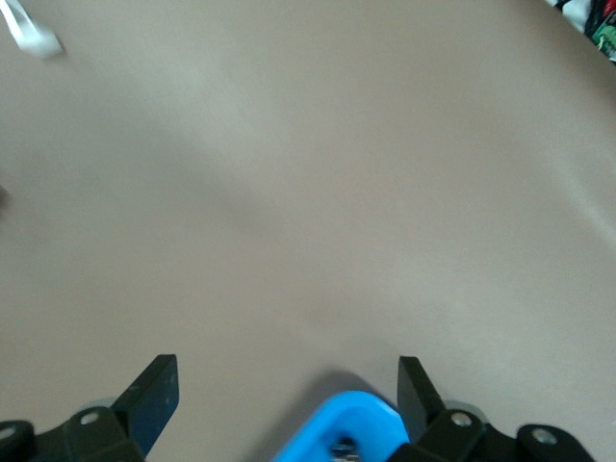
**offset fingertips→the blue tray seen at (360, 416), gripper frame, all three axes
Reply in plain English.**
Expressed in the hand's own frame, the displacement to the blue tray is 0.059 metres right, 0.137 metres down and 0.197 metres forward.

